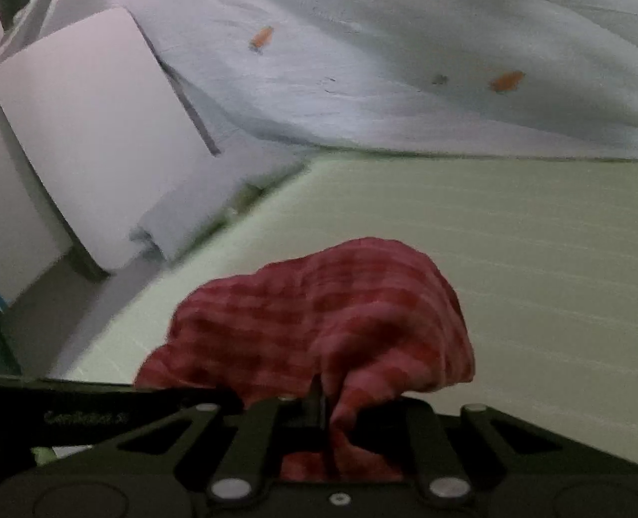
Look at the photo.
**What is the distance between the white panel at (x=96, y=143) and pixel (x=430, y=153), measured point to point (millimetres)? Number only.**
666

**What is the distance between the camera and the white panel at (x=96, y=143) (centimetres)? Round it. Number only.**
66

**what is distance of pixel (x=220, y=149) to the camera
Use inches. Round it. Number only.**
35

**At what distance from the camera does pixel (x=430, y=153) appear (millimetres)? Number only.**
592

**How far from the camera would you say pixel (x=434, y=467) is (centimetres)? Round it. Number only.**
6

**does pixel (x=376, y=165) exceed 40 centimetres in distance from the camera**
Yes.

